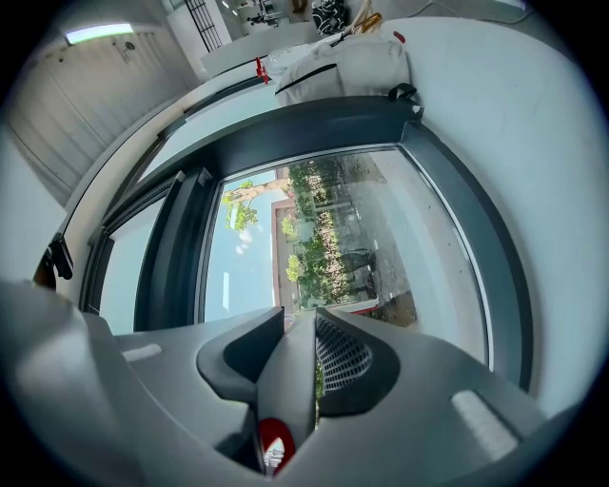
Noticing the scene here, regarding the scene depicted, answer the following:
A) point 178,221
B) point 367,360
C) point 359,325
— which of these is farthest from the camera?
point 178,221

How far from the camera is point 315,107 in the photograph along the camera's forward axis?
27.1 cm

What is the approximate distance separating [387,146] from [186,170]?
0.60 meters

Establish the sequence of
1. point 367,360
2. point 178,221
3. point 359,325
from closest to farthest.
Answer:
point 367,360, point 359,325, point 178,221

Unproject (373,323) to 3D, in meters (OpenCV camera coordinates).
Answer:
(0.040, 0.049, 0.070)

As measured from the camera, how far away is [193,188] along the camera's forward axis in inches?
11.67

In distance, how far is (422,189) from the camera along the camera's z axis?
0.970ft

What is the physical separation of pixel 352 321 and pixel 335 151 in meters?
0.42

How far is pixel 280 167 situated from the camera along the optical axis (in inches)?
15.54

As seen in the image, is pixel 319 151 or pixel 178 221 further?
pixel 319 151

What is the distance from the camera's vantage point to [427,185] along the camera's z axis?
28.1 cm

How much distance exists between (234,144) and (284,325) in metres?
0.41

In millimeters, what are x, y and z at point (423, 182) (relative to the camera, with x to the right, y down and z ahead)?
(311, -146, 290)

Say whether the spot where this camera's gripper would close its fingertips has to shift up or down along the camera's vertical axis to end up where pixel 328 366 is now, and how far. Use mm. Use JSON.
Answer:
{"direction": "down", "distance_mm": 37}

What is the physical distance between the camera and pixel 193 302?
0.791ft

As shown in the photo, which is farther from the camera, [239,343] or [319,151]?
[319,151]

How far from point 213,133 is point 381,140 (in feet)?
1.56

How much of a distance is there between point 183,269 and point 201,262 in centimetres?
4.9

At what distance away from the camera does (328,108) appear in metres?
0.27

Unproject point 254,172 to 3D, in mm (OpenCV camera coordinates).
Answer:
(-146, -200, 398)

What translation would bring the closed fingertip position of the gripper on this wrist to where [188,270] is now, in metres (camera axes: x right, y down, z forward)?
(-0.236, 0.015, 0.148)

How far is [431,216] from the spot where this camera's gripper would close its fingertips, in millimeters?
373

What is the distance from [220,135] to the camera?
0.29 metres

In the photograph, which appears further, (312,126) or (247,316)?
(312,126)

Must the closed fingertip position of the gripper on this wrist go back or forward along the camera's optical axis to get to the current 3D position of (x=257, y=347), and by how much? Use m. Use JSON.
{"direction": "back", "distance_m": 0.038}

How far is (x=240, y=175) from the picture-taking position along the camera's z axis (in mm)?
397

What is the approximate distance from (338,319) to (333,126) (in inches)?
15.64
